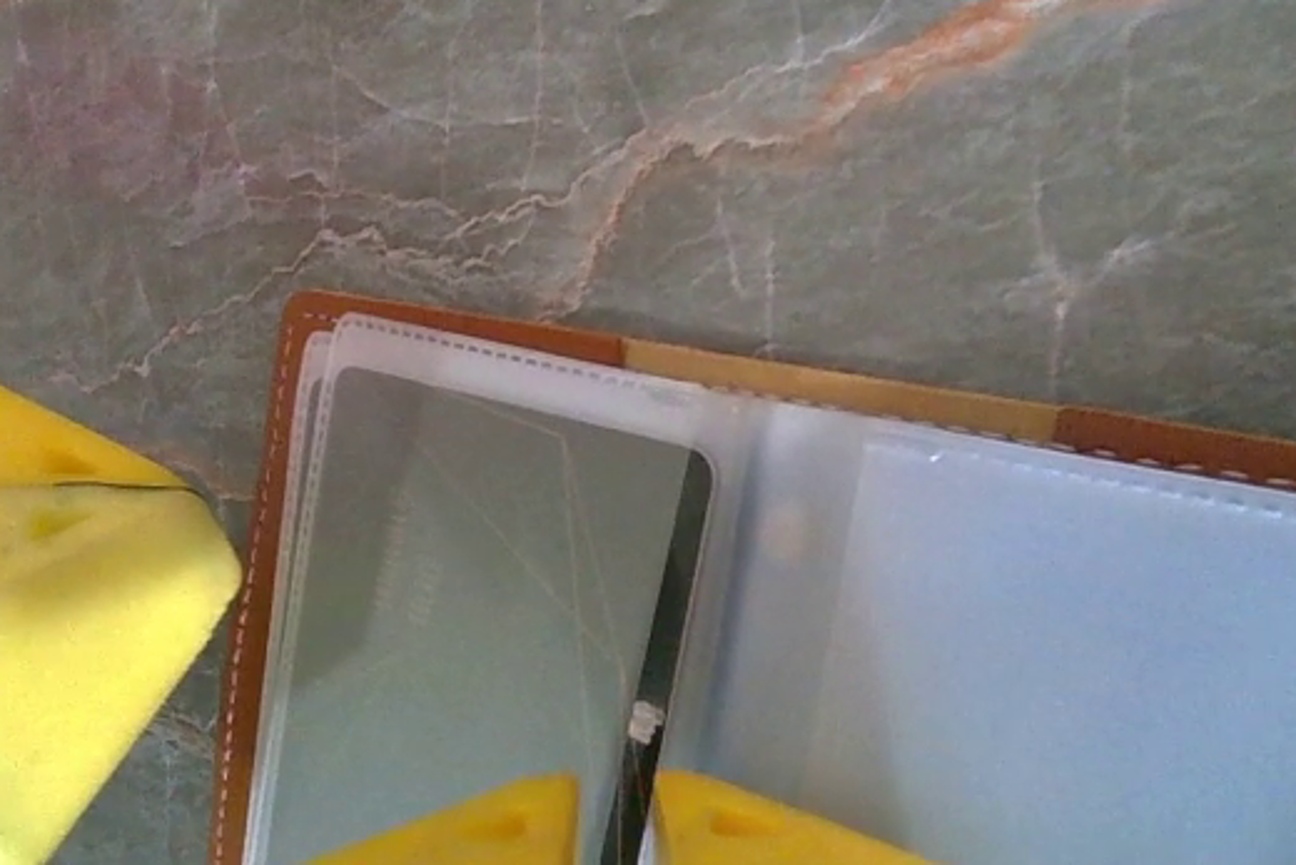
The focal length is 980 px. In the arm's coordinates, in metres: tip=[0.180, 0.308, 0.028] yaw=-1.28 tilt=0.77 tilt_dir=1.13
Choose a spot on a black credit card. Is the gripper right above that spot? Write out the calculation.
Black credit card: at (484, 614)
Spot straight below the gripper: (685, 788)
Error right in the picture ≈ -0.027 m
Error up in the picture ≈ 0.017 m
Picture right, in the arm's axes = (cos(yaw), sin(yaw)) = (cos(-1.28), sin(-1.28)) = (0.287, -0.958)
Picture up, in the arm's axes = (-sin(yaw), cos(yaw)) = (0.958, 0.287)
Move = error right * picture right + error up * picture up = -0.027 * (0.287, -0.958) + 0.017 * (0.958, 0.287) = (0.009, 0.031) m
New position = tip + move = (0.180, 0.308) + (0.009, 0.031) = (0.189, 0.339) m
Length of the move = sqrt(0.009^2 + 0.031^2) = 0.032 m
Lined up (within 0.02 m)? 0.032 >= 0.02, so no
